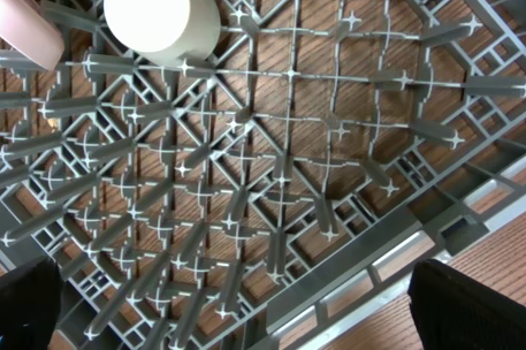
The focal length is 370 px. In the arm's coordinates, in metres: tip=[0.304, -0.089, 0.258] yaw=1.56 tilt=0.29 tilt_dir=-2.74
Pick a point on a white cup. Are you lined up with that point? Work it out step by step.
White cup: pixel (162, 17)
Where the gripper would land: (269, 135)
Gap right in the image ≈ -0.066 m
Gap up in the image ≈ 0.088 m
Image right, in the arm's axes = (cos(yaw), sin(yaw)) = (cos(1.56), sin(1.56)) = (0.011, 1.000)
Image up, in the arm's axes = (-sin(yaw), cos(yaw)) = (-1.000, 0.011)
Move = gap right * image right + gap up * image up = -0.066 * (0.011, 1.000) + 0.088 * (-1.000, 0.011) = (-0.089, -0.065) m
Goal = tip + move = (0.304, -0.089) + (-0.089, -0.065) = (0.215, -0.154) m
Distance to move = sqrt((-0.089)^2 + (-0.065)^2) = 0.110 m
Lined up (within 0.02 m)? 0.110 >= 0.02, so no
